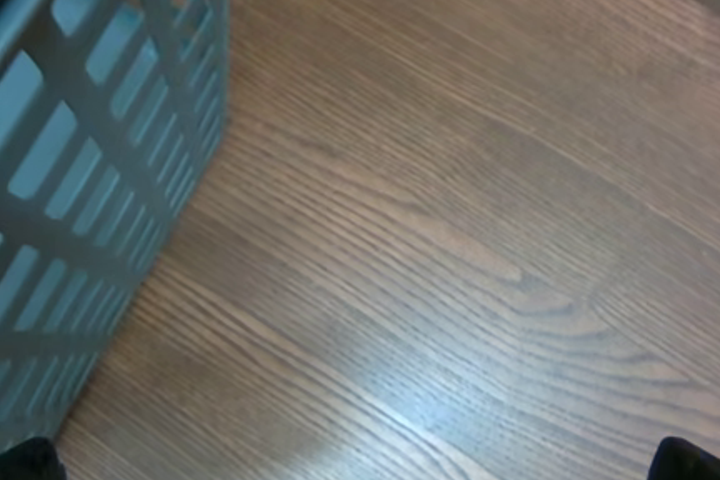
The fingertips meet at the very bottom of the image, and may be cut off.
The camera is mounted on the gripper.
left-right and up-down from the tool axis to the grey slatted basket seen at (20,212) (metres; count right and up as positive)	(-0.075, 0.029)
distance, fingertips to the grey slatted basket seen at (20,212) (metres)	0.098
